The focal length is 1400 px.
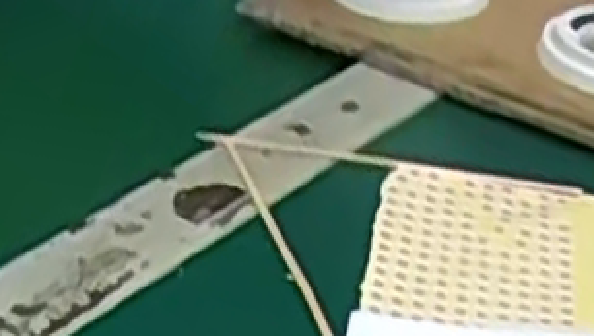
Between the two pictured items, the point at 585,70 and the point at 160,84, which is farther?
the point at 160,84

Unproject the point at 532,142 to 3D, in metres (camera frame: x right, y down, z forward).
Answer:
(0.100, -0.011, 0.588)

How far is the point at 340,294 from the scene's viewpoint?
1.519 feet

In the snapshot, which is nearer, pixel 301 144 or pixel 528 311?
pixel 528 311

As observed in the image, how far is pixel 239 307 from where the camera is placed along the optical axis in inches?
17.95

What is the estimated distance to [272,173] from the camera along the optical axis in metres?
0.54

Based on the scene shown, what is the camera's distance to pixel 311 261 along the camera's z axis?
477 mm

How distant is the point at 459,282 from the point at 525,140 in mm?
129

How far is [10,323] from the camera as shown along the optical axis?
445 mm

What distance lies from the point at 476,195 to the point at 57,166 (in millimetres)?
453

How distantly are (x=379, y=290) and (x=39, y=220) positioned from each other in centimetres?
51.3

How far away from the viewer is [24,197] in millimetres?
944

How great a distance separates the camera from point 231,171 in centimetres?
53.0

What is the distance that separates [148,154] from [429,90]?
0.32m

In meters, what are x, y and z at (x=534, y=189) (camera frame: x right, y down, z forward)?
(0.091, 0.008, 0.529)

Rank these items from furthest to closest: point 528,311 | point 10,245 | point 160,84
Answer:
1. point 10,245
2. point 160,84
3. point 528,311

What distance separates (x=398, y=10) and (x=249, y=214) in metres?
0.17

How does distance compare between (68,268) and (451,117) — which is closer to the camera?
(68,268)

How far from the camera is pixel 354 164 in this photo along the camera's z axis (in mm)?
545

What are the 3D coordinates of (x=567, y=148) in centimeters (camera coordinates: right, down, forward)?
(11.3, -0.8, 57.8)

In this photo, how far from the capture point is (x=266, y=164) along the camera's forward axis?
0.54 m

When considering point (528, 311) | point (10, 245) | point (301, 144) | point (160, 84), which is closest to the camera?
point (528, 311)
